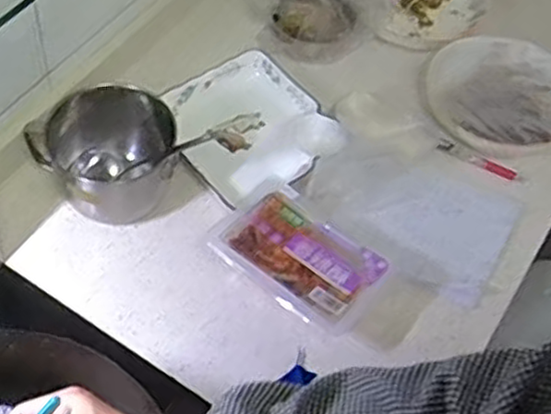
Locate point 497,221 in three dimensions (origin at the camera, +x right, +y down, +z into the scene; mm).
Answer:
(265, 18, 921)

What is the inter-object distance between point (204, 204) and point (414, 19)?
1.496ft

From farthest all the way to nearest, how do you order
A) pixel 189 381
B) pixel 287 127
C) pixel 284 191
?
pixel 287 127 → pixel 284 191 → pixel 189 381

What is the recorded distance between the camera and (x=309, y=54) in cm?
105.0

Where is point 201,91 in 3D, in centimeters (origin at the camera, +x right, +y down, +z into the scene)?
(-9.6, -14.8, 96.4)

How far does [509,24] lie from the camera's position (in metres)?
1.20

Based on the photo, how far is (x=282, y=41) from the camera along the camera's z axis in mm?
1047

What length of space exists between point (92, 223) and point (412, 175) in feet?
1.27

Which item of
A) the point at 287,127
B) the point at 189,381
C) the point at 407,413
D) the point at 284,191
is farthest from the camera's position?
the point at 287,127

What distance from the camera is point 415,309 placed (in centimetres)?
82.9

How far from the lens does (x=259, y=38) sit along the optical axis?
3.512ft

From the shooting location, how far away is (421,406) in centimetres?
45.5

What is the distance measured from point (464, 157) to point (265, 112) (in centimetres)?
25.7

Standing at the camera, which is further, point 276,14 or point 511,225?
point 276,14

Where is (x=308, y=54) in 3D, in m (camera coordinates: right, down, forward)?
(0.044, -0.210, 1.049)

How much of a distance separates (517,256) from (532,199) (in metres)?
0.09

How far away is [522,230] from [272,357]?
0.35 metres

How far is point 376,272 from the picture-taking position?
2.646ft

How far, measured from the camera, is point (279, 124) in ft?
3.15

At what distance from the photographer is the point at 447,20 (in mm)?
1120

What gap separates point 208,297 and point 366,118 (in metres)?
0.31

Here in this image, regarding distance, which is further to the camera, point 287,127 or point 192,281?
point 287,127

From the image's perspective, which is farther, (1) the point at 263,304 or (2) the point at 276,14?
(2) the point at 276,14
